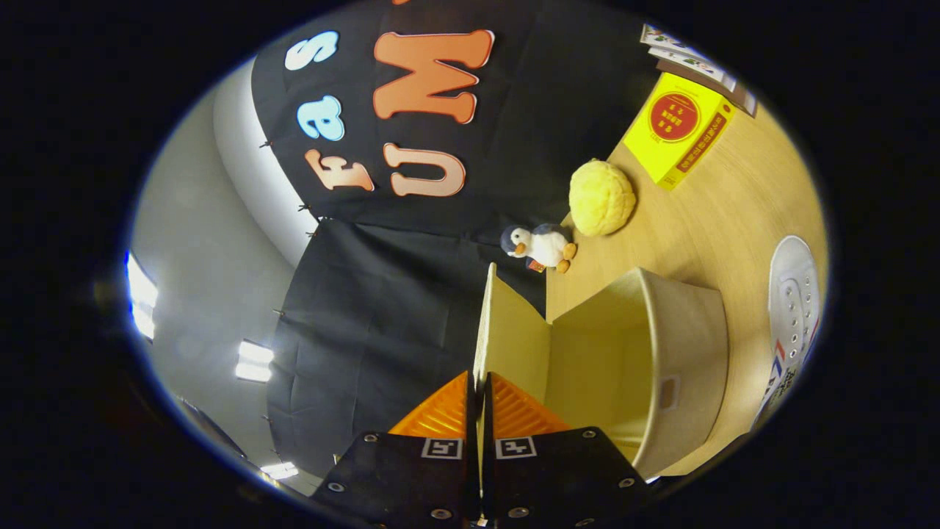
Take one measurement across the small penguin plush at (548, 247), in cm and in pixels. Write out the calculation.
Physical span ≈ 22.2 cm
Endpoints: (500, 244), (576, 249)
Span in pixels = √((576 − 500)² + (249 − 244)²) = 76 px
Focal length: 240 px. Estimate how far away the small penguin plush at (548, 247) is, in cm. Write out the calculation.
Distance from the camera = focal length × physical span / span in pixels = 240 × 22.2 / 76 = 70.1 cm
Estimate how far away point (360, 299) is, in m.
1.029
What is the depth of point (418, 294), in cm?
108.1
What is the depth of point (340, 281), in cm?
105.3
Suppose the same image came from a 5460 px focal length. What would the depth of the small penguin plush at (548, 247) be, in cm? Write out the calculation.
Distance from the camera = focal length × physical span / span in pixels = 5460 × 22.2 / 76 = 1594.9 cm
